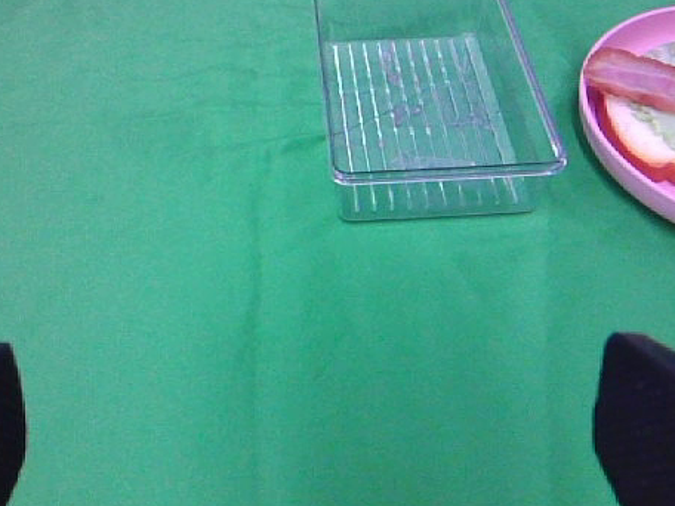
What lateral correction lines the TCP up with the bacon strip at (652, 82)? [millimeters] 228 millimeters right, approximately.
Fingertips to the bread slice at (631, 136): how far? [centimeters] Approximately 39.9 centimeters.
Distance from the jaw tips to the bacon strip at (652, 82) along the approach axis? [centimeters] 36.7 centimeters from the fingertips.
